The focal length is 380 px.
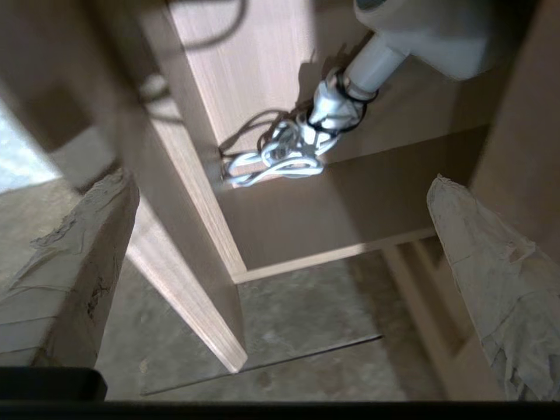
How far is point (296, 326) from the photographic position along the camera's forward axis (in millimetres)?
508

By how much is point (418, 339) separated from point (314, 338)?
13.1 centimetres

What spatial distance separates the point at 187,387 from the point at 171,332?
7.6 cm

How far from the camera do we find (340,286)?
54.0 cm

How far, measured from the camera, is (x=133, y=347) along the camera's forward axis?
493 millimetres

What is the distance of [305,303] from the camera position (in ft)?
1.73

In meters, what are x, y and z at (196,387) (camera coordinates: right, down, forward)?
(-0.105, 0.224, 0.464)

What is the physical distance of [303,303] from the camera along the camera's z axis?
0.53 metres

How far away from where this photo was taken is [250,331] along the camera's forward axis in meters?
0.51

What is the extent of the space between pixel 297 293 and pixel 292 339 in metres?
0.07

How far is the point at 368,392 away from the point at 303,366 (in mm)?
83

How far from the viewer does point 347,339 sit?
49.1 centimetres

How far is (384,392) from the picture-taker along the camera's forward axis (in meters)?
0.45

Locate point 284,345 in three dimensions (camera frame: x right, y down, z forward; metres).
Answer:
(0.006, 0.178, 0.494)

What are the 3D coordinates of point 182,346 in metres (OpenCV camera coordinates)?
(-0.131, 0.183, 0.492)

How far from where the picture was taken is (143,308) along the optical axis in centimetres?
53.0
